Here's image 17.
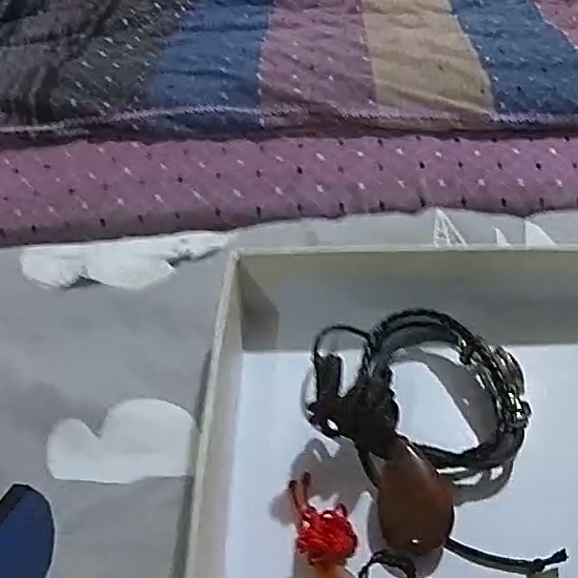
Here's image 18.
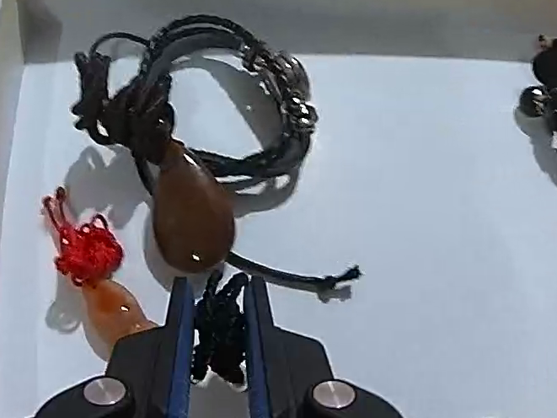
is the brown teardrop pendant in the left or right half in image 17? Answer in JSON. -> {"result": "right"}
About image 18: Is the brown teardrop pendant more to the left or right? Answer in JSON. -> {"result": "left"}
